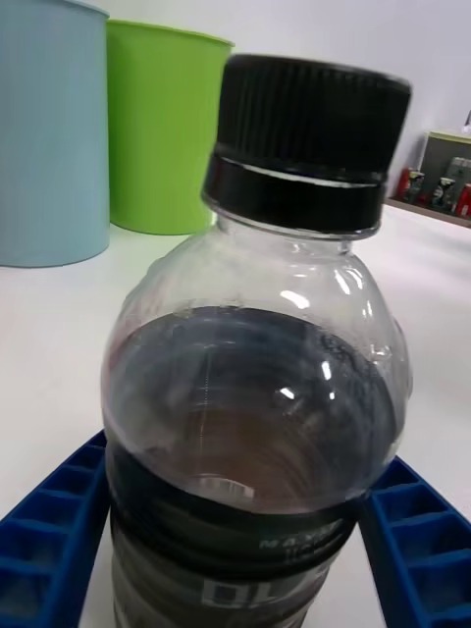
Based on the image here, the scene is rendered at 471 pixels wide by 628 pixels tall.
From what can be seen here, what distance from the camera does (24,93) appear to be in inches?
11.99

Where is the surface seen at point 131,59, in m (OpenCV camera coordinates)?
(-0.106, -0.266, 0.395)

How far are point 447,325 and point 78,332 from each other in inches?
13.36

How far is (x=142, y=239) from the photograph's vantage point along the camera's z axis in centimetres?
47.5

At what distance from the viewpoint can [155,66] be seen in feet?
1.307

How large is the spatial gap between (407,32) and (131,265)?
1.036 meters

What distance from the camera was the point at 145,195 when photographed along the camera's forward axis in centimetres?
46.9

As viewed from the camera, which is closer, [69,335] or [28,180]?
[69,335]

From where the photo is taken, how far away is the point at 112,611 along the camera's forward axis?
0.145 metres

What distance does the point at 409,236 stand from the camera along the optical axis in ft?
2.028

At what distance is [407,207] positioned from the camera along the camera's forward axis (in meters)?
1.402

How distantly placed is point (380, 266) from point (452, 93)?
127.2 centimetres

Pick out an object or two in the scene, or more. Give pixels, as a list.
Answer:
- PET bottle (255,392)

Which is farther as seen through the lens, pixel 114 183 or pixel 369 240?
pixel 369 240

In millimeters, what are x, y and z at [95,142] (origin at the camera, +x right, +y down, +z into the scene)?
(-133, -167, 369)

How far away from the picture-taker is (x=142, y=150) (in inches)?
17.41

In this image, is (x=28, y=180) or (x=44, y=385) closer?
(x=44, y=385)

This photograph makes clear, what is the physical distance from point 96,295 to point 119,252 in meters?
0.102
